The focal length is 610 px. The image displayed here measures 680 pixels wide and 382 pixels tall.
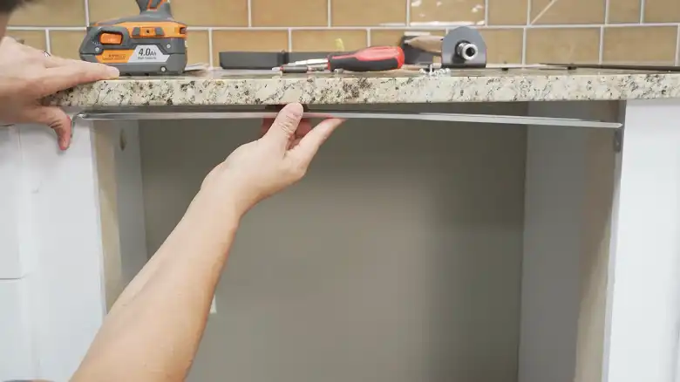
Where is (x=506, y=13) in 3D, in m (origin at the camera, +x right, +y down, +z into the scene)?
(0.29, -0.31, 1.07)

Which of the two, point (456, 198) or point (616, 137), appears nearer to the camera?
point (616, 137)

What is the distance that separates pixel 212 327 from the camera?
1.10 metres

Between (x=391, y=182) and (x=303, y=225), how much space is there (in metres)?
0.17

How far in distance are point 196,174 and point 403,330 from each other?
0.46m

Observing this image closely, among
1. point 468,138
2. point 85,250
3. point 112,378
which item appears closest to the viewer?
point 112,378

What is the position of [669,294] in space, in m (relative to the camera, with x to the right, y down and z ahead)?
(0.33, 0.10, 0.62)

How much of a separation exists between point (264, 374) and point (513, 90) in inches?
30.1

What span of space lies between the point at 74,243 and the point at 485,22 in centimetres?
77

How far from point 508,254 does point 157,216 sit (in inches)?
24.5

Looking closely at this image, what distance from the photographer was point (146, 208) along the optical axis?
1051mm

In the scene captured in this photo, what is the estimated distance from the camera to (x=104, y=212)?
25.1 inches

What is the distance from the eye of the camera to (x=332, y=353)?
3.68ft

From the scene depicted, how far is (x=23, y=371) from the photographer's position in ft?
2.00

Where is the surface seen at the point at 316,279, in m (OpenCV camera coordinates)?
(-0.04, 0.16, 1.09)

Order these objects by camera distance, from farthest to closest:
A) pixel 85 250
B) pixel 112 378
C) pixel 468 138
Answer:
1. pixel 468 138
2. pixel 85 250
3. pixel 112 378

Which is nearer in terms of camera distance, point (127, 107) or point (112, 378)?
point (112, 378)

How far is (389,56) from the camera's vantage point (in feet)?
2.12

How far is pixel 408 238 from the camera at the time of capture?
3.53ft

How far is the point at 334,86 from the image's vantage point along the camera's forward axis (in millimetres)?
564

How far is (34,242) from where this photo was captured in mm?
603

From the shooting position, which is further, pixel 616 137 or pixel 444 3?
pixel 444 3

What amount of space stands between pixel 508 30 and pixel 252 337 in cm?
71
